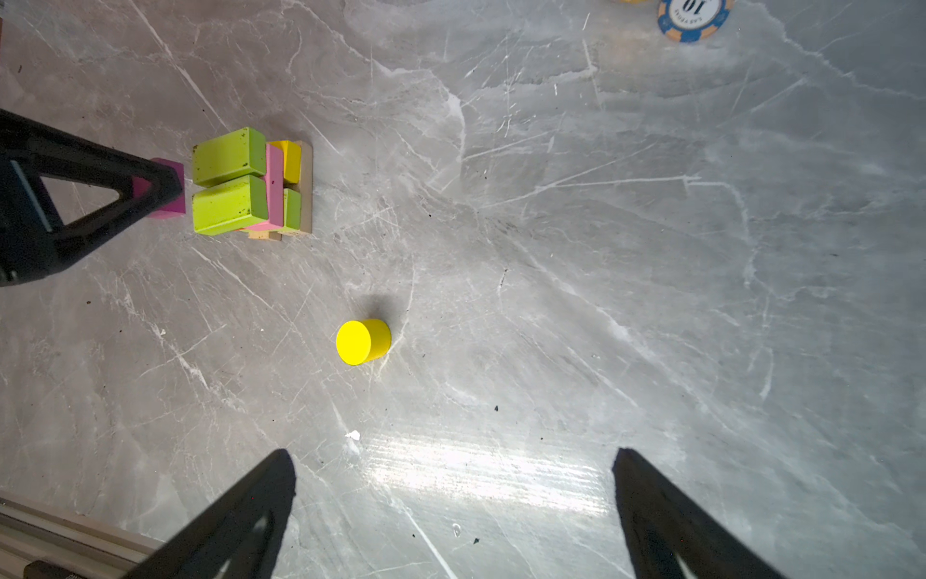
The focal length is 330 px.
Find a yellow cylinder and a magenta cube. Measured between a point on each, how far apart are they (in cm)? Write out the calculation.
Yellow cylinder: at (362, 341), depth ≈ 23.4 cm
Magenta cube: at (175, 203), depth ≈ 20.7 cm
Offset in the image plane ≈ 14.2 cm
Depth offset = 23.4 - 20.7 = 2.7 cm
Distance = √(offset in the image plane² + depth offset²) = √(14.2² + 2.7²) = 14.5 cm
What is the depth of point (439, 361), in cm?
24.8
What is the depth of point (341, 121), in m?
0.29
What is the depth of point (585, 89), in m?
0.23
